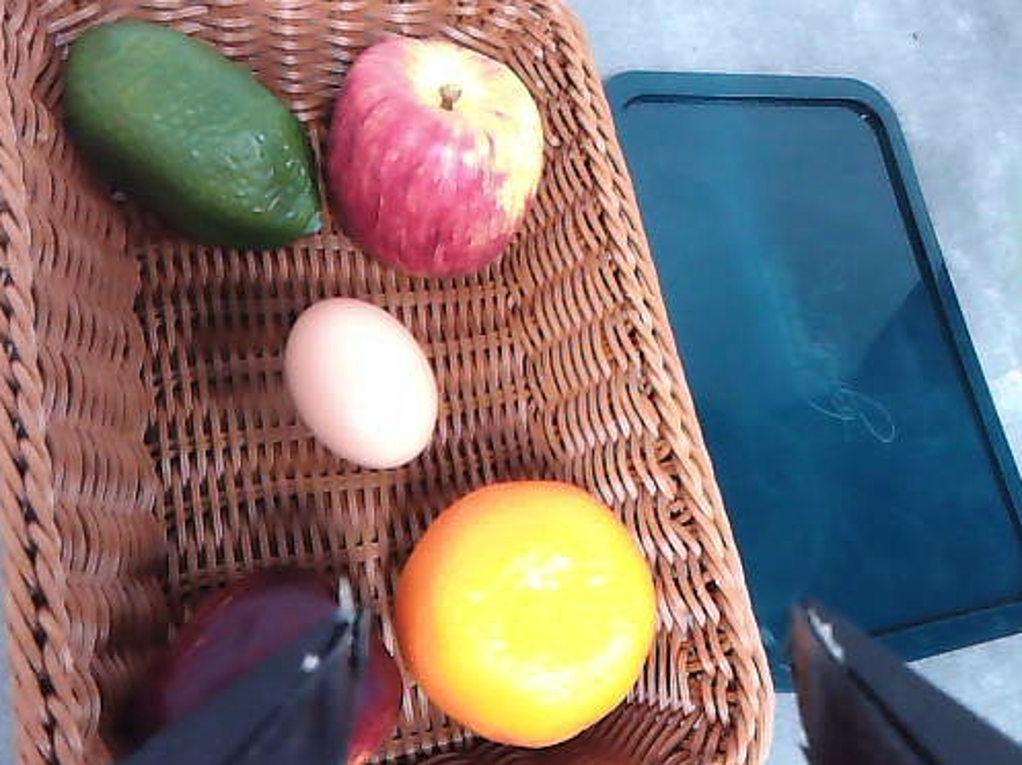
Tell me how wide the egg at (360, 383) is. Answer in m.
0.058 metres

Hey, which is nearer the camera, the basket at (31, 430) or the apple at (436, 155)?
The basket

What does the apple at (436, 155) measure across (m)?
0.068 metres

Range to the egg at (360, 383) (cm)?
28.5 centimetres

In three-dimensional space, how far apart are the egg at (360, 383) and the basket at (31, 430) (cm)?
8.6 centimetres

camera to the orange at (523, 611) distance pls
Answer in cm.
26.1 centimetres

